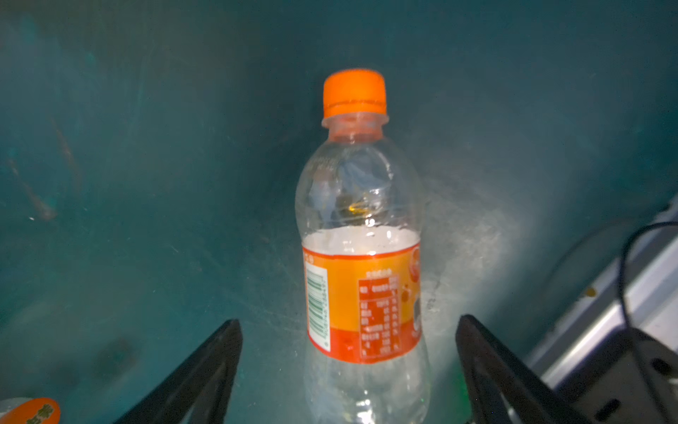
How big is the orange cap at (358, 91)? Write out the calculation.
Real size ~ 2.8 cm
Endpoints: (323, 94), (385, 90)
Size in pixels = sqrt((385 - 323)**2 + (94 - 90)**2) = 62 px
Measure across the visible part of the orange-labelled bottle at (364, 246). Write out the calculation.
Real size ~ 5.1 cm
Endpoints: (303, 249), (419, 245)
Size in pixels = sqrt((419 - 303)**2 + (249 - 245)**2) = 116 px
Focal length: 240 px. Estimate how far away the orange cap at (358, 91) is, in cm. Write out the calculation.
Distance from the camera = focal length * real size / size in pixels = 240 * 2.8 / 62 = 10.8 cm
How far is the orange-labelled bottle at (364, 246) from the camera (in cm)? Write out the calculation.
Distance from the camera = focal length * real size / size in pixels = 240 * 5.1 / 116 = 10.6 cm
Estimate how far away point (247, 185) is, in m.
0.16
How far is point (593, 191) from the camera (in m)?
0.13
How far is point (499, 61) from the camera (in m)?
0.13
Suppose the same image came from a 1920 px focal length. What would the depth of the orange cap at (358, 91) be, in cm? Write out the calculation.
Distance from the camera = focal length * real size / size in pixels = 1920 * 2.8 / 62 = 86.7 cm
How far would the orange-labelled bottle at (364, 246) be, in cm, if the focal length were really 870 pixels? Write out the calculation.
Distance from the camera = focal length * real size / size in pixels = 870 * 5.1 / 116 = 38.2 cm
